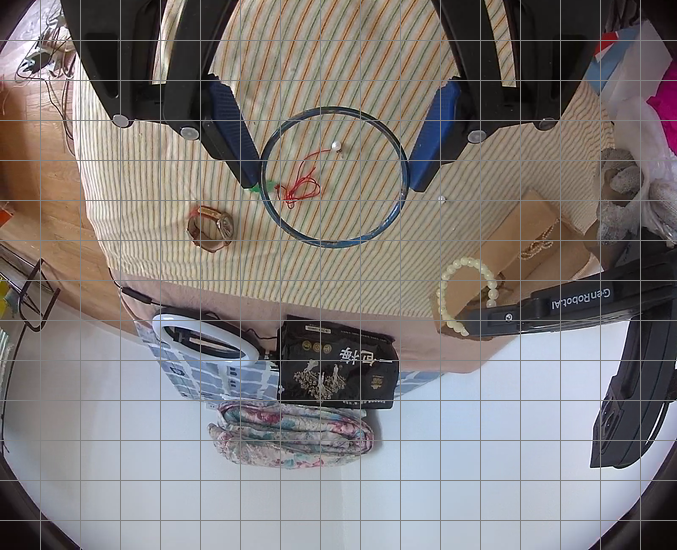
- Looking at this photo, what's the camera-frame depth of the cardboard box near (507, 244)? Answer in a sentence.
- The camera is 278 millimetres from the cardboard box near (507, 244).
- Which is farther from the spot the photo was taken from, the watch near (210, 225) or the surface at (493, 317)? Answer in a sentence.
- The watch near (210, 225) lies farther out.
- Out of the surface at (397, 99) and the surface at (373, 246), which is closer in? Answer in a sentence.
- The nearer one is the surface at (397, 99).
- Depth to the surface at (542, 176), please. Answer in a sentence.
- I'd estimate 245 millimetres.
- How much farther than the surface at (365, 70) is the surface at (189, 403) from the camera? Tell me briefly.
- 1025 millimetres farther.
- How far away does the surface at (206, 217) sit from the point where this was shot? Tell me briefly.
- Close to 265 millimetres.
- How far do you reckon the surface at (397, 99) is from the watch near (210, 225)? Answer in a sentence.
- I'd say 252 millimetres.
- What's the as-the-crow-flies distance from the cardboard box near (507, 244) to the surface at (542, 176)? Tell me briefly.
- Looks like 105 millimetres.
